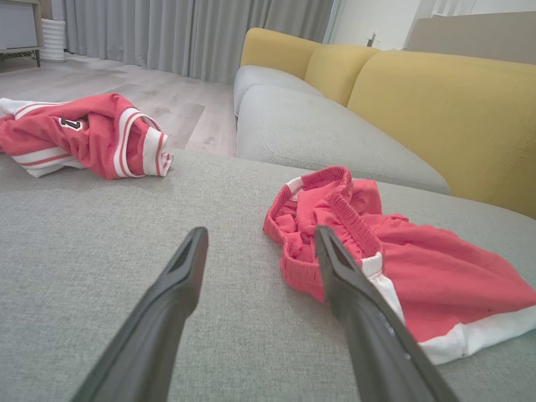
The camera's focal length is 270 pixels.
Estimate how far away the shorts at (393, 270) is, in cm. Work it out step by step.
Real size ≈ 24.6 cm
Edges: (275, 200), (509, 339)
Apparent size = √((509 - 275)² + (339 - 200)²) = 272 px
Depth = focal length × real size / apparent size = 270 × 24.6 / 272 = 24.4 cm
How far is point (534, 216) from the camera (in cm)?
69.7
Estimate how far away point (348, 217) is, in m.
0.246
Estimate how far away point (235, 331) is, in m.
0.188
